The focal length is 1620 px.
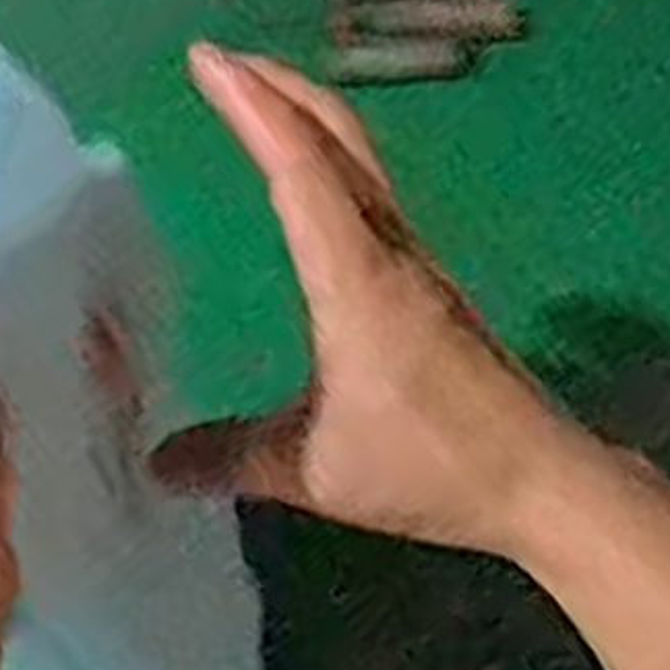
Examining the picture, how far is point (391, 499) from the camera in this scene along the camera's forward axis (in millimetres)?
447

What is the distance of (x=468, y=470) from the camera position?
0.446 meters

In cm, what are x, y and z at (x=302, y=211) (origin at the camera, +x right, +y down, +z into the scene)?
(-0.9, -3.4, 45.2)

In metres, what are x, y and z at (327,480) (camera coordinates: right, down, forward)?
(-0.002, 0.040, 0.447)

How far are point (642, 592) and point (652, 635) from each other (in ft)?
0.039

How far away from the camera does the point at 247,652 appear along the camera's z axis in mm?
588

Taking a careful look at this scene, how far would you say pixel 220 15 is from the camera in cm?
77.3

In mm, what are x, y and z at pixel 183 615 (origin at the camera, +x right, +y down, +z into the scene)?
(-55, 101, 586)

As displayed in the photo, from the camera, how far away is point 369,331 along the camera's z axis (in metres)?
0.447

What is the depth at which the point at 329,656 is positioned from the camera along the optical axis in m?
0.592

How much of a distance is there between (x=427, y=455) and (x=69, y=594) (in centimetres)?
18.8

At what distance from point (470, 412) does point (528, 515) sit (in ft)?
0.104

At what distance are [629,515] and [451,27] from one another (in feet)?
1.219

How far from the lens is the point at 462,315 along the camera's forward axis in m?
0.464

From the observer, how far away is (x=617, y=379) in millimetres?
729

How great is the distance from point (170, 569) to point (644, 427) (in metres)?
0.249

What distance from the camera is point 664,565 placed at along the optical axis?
0.446 metres
